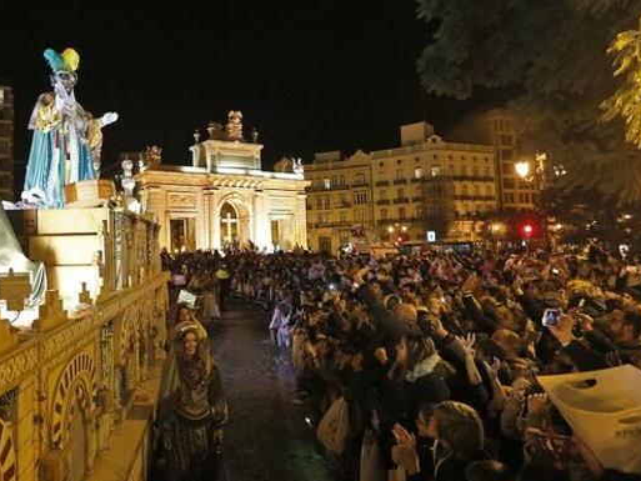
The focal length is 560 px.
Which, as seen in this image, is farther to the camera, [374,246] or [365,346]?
[374,246]

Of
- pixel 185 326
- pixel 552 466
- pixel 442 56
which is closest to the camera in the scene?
pixel 552 466

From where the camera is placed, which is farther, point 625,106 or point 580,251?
point 580,251

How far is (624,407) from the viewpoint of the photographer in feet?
8.25

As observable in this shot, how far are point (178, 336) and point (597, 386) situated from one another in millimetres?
4117

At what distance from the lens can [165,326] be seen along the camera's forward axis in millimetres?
12570

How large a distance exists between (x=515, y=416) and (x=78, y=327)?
3.23m

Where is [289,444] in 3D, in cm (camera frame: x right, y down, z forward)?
(-43, 278, 761)

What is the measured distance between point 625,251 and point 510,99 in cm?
1528

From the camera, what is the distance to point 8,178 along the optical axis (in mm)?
56576

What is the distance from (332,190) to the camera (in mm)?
74710

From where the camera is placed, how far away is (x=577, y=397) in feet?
8.59

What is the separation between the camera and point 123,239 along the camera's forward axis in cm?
618

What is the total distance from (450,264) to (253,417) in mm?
9637

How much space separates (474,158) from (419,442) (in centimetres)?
6979

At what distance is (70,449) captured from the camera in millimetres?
3729

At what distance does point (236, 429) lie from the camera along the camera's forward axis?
820 cm

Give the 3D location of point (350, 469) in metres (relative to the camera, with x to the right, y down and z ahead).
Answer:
(0.33, 2.51, 6.15)

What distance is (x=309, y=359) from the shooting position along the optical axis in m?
8.76

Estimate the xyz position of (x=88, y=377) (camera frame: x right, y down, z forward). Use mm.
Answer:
(-1803, 1066, 4279)

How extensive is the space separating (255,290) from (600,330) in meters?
20.0

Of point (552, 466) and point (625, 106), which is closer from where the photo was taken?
point (552, 466)

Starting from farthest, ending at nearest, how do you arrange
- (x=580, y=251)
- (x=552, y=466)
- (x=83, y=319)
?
1. (x=580, y=251)
2. (x=83, y=319)
3. (x=552, y=466)
